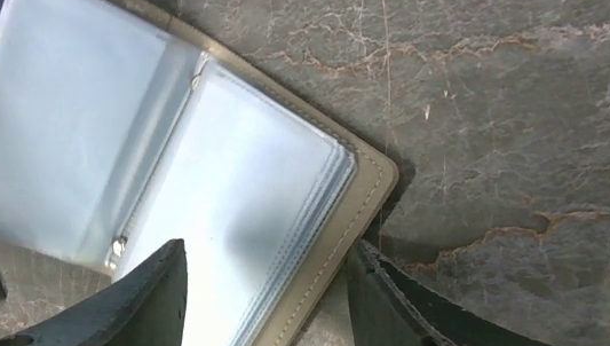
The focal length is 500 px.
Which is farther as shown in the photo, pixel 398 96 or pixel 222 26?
pixel 222 26

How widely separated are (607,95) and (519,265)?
0.047 m

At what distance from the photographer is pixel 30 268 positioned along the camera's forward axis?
22.9 centimetres

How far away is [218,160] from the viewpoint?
6.56 inches

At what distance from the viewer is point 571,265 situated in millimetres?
128

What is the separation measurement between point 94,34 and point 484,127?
124 millimetres

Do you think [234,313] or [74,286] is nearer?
[234,313]

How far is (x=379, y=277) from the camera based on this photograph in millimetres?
110

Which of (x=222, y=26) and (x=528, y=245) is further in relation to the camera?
(x=222, y=26)

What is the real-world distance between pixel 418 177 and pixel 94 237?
12.0 centimetres

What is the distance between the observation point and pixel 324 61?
6.26 inches

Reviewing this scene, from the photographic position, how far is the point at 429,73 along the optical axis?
14.4 centimetres

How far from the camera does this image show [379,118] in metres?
0.151

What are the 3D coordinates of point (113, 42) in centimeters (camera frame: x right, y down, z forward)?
(-6.4, -4.3, 16.2)

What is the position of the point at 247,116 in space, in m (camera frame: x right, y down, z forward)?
(-0.019, -0.018, 0.162)

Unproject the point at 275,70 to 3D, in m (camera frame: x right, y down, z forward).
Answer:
(-0.010, -0.034, 0.167)

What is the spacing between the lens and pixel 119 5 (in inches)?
7.16

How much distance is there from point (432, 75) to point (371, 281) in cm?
6.4

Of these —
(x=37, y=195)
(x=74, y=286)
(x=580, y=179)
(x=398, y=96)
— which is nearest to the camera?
(x=580, y=179)

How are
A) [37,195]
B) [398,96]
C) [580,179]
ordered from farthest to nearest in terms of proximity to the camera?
1. [37,195]
2. [398,96]
3. [580,179]

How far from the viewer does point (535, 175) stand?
132mm

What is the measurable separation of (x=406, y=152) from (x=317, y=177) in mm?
27

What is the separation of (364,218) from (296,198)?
22 mm
